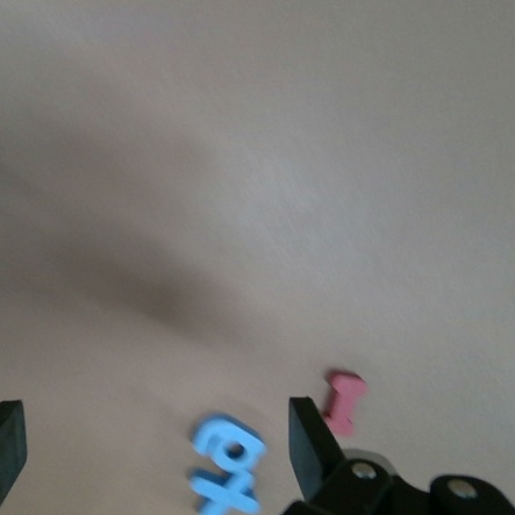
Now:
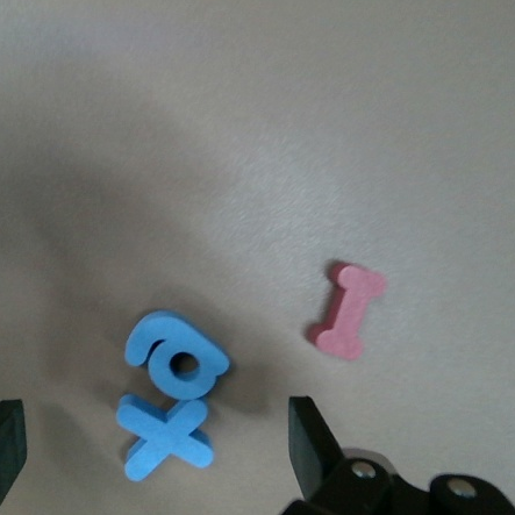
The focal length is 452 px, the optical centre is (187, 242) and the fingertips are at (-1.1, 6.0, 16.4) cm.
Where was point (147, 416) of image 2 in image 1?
[212, 484]
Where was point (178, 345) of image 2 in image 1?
[229, 438]
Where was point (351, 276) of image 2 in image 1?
[342, 382]
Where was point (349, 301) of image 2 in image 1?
[342, 398]
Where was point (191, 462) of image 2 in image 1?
[244, 510]
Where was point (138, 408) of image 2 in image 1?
[206, 479]
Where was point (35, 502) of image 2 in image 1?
out of view
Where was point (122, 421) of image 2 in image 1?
[195, 488]
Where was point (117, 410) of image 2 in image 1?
[192, 481]
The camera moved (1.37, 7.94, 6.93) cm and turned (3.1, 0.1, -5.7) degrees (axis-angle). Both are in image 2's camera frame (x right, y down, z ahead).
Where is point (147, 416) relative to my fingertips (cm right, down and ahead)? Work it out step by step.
Same point in image 1: (212, 484)
Lens distortion: small
Without the rotation = (212, 484) rotated by (-3.1, -0.1, 5.7) degrees = (186, 518)
Parallax in y = 518 - 416 = 102 px
Pixels from centre = 518 - 242 = 276 px
Depth = (focal length × move down - pixels from centre × move ahead) / parallax = (452 × 7.94 - 276 × 6.93) / 102 = (3588.88 - 1912.68) / 102 = 1676.2 / 102 = 16.4 cm
Right of the camera = (x - centre x) × depth / focal length = (147 - 187) × 16.4 / 452 = -1.5 cm
Down from the camera = (y - centre y) × depth / focal length = (416 - 242) × 16.4 / 452 = 6.3 cm
From the fingertips = (right, down, depth) - fingertips = (-1.5, 6.3, 16.4) - (-1.1, 6.0, 16.4) = (-0.4, 0.3, 0.0) cm
If I closed now, would that point be between the fingertips? yes
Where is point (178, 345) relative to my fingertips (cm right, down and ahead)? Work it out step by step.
Same point in image 1: (229, 438)
Lens distortion: small
Without the rotation = (229, 438) rotated by (-3.1, -0.1, 5.7) degrees = (208, 471)
Parallax in y = 471 - 345 = 126 px
Pixels from centre = 471 - 242 = 229 px
Depth = (focal length × move down - pixels from centre × move ahead) / parallax = (452 × 7.94 - 229 × 6.93) / 126 = (3588.88 - 1586.97) / 126 = 2001.91 / 126 = 15.9 cm
Right of the camera = (x - centre x) × depth / focal length = (178 - 187) × 15.9 / 452 = -0.3 cm
Down from the camera = (y - centre y) × depth / focal length = (345 - 242) × 15.9 / 452 = 3.6 cm
From the fingertips = (right, down, depth) - fingertips = (-0.3, 3.6, 15.9) - (-1.1, 6.0, 16.4) = (0.8, -2.4, -0.5) cm
If I closed now, would that point be between the fingertips? no
